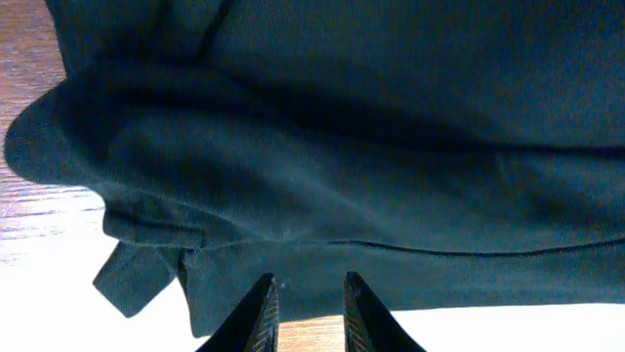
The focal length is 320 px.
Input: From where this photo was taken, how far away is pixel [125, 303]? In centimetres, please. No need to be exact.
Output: roughly 13 cm
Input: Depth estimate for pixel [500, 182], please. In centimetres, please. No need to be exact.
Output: roughly 15 cm
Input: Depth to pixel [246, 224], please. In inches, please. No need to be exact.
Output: roughly 5 in
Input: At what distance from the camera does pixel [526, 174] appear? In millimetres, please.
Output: roughly 148 mm
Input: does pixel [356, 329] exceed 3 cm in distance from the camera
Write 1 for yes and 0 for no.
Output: 1
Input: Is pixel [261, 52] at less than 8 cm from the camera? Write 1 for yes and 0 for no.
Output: 0
